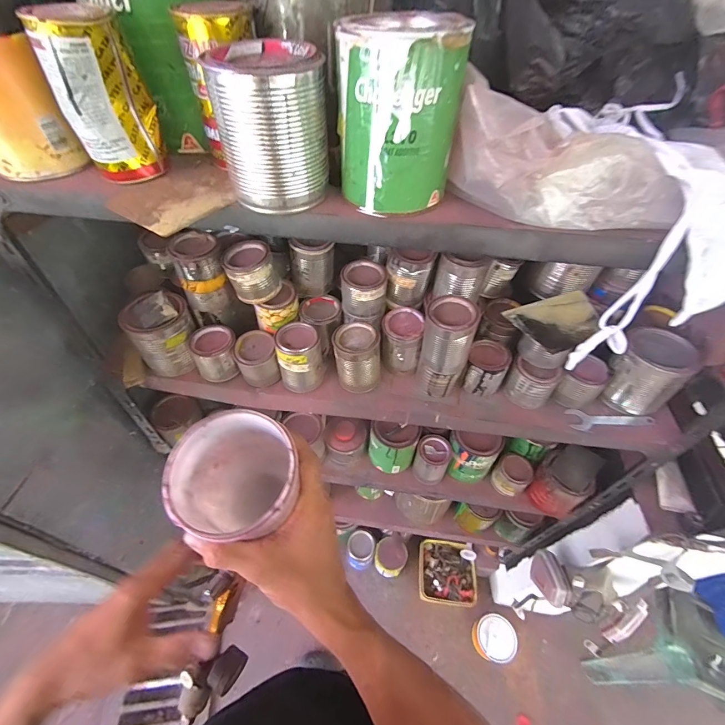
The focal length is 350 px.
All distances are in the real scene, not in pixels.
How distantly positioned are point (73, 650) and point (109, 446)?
52.7 centimetres

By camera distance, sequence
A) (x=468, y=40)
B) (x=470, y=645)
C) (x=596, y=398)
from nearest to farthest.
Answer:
(x=468, y=40) < (x=596, y=398) < (x=470, y=645)

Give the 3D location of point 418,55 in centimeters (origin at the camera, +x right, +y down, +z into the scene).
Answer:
(4.0, -22.2, 25.4)

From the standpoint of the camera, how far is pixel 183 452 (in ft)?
0.949

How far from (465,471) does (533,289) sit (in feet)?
1.369

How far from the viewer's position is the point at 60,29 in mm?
288

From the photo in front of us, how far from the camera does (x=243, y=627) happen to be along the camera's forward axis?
4.106 feet

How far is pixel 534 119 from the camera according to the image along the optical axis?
0.940 ft

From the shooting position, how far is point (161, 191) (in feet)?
1.212

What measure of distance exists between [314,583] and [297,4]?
523 millimetres

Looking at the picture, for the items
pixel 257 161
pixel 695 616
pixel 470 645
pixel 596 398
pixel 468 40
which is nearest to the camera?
pixel 468 40

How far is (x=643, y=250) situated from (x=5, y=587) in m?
1.563

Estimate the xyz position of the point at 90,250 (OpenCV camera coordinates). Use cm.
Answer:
(-48.6, -20.0, 62.8)

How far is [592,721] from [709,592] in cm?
55.9

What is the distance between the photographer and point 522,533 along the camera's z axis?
38.98 inches

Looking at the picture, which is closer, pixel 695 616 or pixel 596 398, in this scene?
pixel 596 398

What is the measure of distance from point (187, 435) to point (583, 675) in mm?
1552

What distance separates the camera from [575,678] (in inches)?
45.33

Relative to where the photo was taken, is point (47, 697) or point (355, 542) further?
point (355, 542)

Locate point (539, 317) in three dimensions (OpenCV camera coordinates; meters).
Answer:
(0.271, -0.069, 0.536)

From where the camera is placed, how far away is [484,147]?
0.973 ft

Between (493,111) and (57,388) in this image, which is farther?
(57,388)

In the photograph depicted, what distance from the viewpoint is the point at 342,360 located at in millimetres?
580
